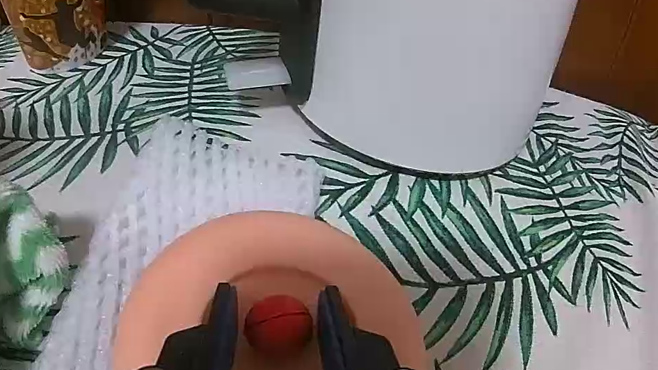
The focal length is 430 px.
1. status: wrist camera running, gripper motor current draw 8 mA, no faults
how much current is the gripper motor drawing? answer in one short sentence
the gripper motor is drawing 8 mA.
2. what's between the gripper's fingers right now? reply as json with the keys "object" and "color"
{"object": "ball", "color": "red"}
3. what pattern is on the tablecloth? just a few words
green palm-like leaves on white
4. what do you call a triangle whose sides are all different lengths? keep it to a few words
a scalene triangle
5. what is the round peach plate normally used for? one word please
serving
